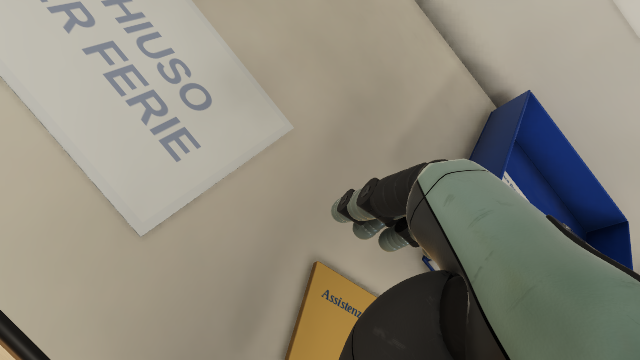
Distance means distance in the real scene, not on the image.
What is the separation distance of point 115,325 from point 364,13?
431 millimetres

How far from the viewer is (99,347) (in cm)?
19.2

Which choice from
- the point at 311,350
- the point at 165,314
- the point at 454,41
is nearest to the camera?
the point at 165,314

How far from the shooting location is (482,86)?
25.01 inches

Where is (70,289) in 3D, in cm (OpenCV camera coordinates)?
(-12.2, 5.4, 19.4)

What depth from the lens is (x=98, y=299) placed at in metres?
0.20

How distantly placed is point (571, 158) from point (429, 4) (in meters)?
0.31

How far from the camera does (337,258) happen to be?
11.95 inches

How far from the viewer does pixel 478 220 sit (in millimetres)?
100

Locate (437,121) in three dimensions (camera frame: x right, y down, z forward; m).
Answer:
(0.145, -0.072, 0.487)

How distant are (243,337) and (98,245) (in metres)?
0.10

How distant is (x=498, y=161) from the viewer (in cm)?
42.2

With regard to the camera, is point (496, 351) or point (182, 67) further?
point (182, 67)

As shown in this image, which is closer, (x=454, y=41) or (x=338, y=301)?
(x=338, y=301)

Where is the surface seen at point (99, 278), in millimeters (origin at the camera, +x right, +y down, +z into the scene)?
(-113, 51, 203)

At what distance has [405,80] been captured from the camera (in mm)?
481

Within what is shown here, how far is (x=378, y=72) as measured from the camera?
451 millimetres

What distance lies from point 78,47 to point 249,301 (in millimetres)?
190

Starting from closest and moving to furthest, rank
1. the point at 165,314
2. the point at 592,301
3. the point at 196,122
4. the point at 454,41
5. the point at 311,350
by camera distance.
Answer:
1. the point at 592,301
2. the point at 165,314
3. the point at 311,350
4. the point at 196,122
5. the point at 454,41

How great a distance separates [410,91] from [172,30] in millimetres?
285

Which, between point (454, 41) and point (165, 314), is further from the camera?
point (454, 41)

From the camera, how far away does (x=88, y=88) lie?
239mm

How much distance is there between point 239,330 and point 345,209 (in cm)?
10.2
